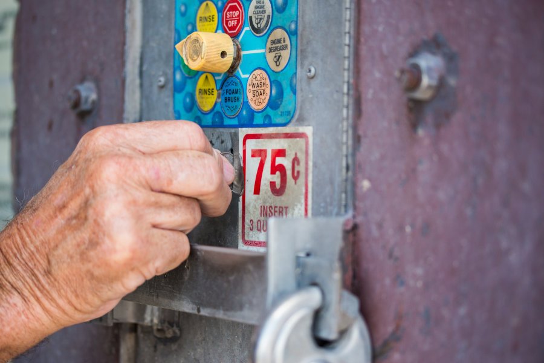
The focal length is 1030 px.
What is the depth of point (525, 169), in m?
0.646
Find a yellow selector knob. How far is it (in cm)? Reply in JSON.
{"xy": [210, 52], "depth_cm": 72.5}
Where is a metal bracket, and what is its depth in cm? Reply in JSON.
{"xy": [310, 268], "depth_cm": 62.1}
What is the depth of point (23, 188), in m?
0.956
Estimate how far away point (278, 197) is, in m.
0.706
